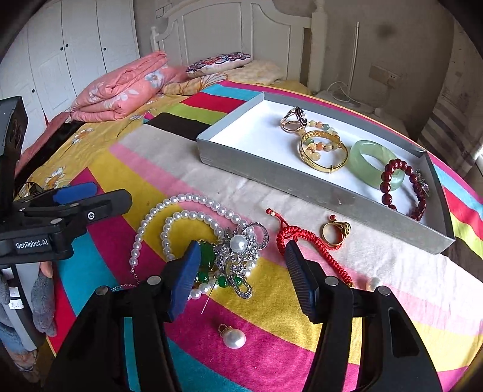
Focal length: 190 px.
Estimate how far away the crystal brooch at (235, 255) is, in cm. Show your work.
True size: about 3.0 cm
Edges: (213, 249), (255, 261)
Apparent size = sqrt((255 - 213)^2 + (261 - 249)^2) = 44 px
Distance from the camera = focal length * true size / apparent size = 190 * 3.0 / 44 = 13.0 cm
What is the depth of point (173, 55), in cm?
119.5
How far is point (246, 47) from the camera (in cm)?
88.8
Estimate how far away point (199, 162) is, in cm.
20.2
